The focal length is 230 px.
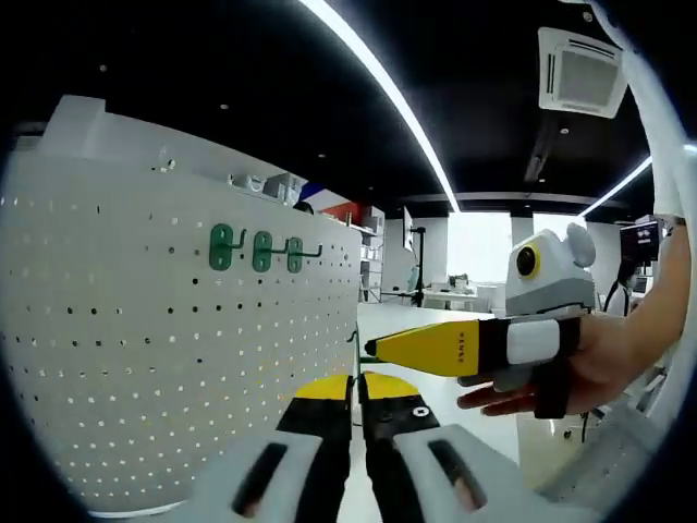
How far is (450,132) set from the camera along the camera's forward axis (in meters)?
2.541

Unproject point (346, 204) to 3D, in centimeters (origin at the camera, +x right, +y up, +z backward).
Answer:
(-11.8, 134.1, -489.0)

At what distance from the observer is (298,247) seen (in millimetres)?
288

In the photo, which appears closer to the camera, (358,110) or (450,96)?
(450,96)

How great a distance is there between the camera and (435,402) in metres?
0.449

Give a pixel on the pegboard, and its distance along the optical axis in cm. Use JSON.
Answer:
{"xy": [163, 360], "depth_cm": 14.0}

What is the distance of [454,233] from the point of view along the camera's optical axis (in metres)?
5.153

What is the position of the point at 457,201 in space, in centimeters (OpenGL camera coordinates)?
(245.4, 151.1, -481.6)

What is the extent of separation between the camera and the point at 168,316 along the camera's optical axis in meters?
0.149

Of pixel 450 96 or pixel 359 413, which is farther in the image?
pixel 450 96

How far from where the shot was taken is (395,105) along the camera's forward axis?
5.833 ft

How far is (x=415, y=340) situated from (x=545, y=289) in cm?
10.8

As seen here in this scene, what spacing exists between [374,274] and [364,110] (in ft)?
11.009

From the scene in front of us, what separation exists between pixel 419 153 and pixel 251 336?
11.953 feet

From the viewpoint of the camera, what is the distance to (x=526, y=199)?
13.463 ft

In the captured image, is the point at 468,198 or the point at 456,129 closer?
the point at 456,129

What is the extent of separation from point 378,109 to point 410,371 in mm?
2688

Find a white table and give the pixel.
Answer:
(457,392)

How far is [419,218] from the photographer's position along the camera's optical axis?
5.423 meters
